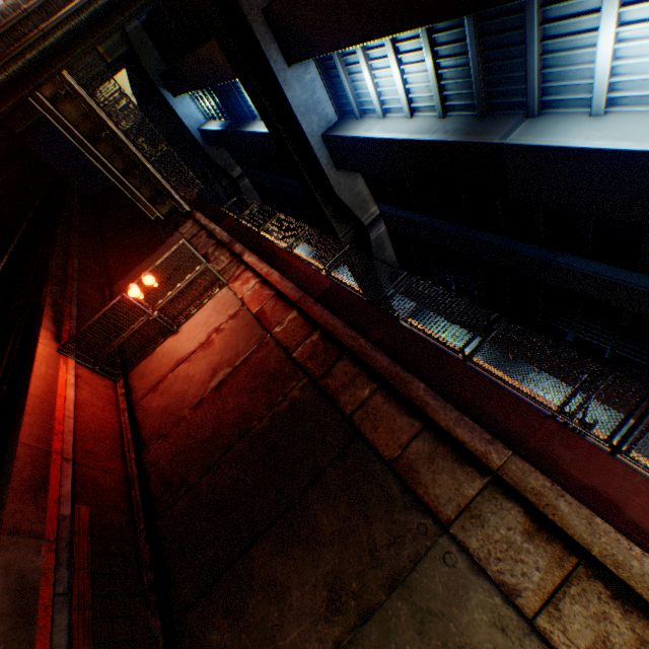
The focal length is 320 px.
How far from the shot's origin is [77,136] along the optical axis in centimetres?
1688

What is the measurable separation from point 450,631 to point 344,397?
3696 mm

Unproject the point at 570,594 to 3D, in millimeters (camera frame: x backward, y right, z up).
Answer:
(-3725, 2823, -3102)

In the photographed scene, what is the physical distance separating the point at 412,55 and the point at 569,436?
1336 cm

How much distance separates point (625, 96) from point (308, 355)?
10.3m

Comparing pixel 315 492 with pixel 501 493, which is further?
pixel 315 492

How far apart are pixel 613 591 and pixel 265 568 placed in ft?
15.6

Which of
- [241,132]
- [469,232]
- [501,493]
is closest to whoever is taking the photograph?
[501,493]

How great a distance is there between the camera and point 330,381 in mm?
7051

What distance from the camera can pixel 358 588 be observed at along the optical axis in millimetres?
4715

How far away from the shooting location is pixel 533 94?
9.46m

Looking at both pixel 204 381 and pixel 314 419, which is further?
pixel 204 381

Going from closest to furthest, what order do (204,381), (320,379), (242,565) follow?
(242,565)
(320,379)
(204,381)

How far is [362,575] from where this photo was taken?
15.7 ft

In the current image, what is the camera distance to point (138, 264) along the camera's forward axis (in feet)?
57.3

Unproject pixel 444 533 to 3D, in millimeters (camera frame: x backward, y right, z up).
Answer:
(-4629, 1714, -2987)

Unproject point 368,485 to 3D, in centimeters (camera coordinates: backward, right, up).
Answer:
(-547, 74, -271)

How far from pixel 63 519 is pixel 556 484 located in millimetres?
8088

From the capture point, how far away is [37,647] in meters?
4.23

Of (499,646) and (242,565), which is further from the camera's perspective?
(242,565)

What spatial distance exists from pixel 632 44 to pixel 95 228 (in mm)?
32012

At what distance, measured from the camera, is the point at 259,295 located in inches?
404

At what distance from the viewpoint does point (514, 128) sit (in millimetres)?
10086
